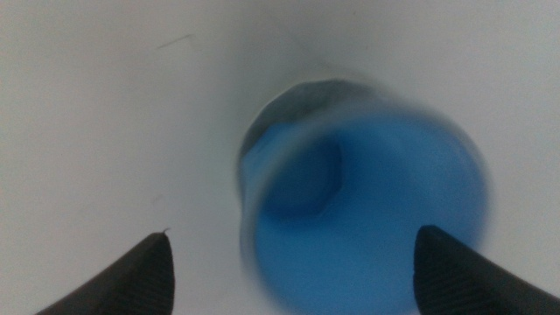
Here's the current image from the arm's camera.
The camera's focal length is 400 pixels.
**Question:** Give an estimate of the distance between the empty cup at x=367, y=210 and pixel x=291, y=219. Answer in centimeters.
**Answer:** I'd say 3.7 cm.

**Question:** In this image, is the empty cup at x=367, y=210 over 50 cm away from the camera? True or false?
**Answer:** false

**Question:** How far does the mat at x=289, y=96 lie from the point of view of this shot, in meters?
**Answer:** It's 0.186 m away.

